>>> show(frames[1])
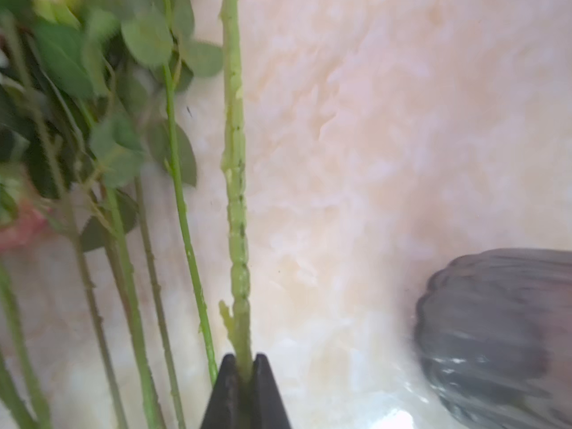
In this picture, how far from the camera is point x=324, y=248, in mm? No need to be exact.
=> 218 millimetres
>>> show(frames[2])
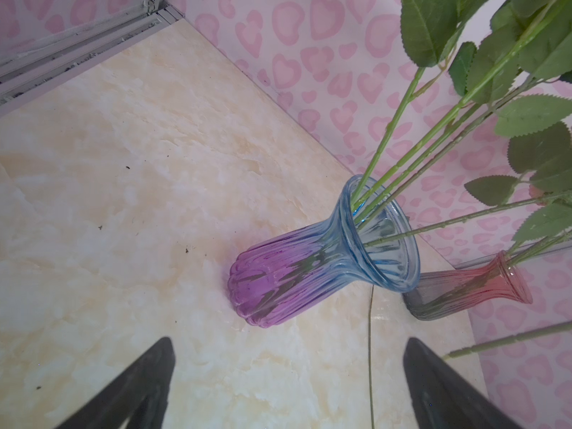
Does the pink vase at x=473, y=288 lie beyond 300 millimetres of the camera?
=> Yes
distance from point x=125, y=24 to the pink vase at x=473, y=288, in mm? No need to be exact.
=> 841 millimetres
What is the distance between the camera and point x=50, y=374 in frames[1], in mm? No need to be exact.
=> 177 millimetres
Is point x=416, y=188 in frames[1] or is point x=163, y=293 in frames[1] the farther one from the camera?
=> Point x=416, y=188 in frames[1]
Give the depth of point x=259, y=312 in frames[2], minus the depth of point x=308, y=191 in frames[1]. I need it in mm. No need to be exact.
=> 66 millimetres
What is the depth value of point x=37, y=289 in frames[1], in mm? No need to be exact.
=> 184 millimetres
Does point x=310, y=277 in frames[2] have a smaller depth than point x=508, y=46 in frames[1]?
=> Yes
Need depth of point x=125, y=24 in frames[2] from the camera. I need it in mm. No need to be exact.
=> 452 millimetres
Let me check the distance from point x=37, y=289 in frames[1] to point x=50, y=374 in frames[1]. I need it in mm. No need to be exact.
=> 52 millimetres
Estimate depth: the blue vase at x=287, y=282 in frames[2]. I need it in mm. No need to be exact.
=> 254 millimetres
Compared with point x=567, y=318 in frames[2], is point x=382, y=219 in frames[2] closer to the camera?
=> Yes
